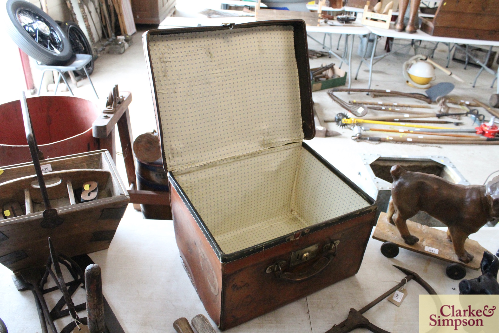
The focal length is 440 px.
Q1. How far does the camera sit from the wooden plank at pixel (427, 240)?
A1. 124.8 centimeters

